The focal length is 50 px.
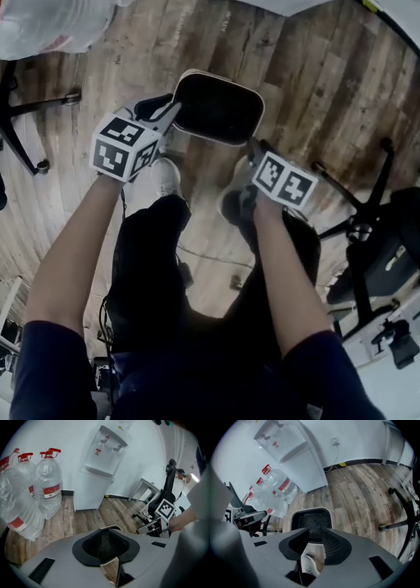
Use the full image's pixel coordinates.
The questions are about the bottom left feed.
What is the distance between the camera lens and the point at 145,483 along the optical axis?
1.014 m

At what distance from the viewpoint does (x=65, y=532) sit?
307mm

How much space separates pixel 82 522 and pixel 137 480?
142.6 centimetres

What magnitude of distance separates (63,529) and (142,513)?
69.42 inches

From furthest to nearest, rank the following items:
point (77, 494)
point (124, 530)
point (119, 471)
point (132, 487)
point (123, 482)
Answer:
point (132, 487), point (123, 482), point (119, 471), point (124, 530), point (77, 494)

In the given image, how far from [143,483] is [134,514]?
41.93 inches

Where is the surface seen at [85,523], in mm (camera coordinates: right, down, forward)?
(-191, 183, 448)

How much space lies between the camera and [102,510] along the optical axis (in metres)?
0.687

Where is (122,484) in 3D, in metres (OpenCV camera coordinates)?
(0.364, -0.410, 0.936)

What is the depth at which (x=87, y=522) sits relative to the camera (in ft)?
1.532

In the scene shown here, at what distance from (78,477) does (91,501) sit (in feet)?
0.872

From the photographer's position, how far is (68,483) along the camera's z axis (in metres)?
0.488

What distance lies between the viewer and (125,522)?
0.698m

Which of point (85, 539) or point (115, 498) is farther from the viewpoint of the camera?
point (115, 498)

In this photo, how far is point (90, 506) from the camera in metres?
0.537

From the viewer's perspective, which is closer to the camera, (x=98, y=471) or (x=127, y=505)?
(x=98, y=471)

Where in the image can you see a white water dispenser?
(98,469)

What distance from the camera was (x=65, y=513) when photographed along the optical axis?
41.9cm
